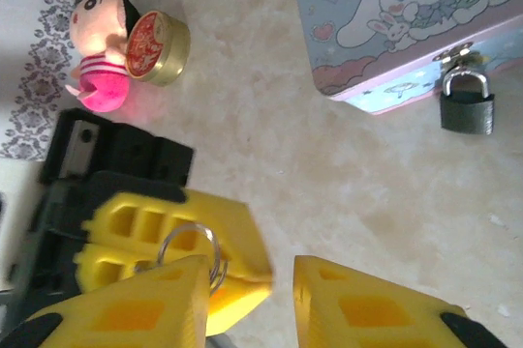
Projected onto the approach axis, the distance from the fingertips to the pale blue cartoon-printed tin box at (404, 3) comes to 17.8 centimeters.
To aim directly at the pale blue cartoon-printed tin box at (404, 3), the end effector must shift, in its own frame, up.
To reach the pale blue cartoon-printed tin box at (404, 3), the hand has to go right.
